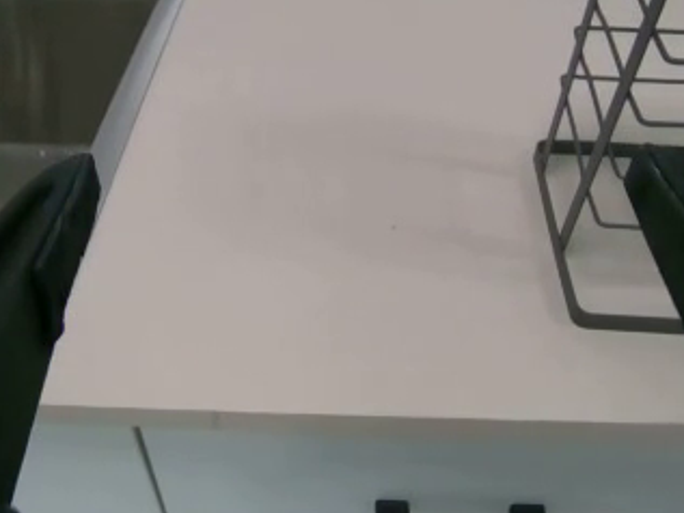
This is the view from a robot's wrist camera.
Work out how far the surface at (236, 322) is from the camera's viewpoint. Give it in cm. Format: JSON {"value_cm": 34.6}
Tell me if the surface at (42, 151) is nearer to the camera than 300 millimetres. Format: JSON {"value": false}
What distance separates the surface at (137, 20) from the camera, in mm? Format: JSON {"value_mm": 605}
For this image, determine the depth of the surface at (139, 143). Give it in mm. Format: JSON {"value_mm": 442}
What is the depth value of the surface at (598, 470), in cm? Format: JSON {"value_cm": 36.7}
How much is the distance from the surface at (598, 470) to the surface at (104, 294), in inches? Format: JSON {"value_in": 10.5}
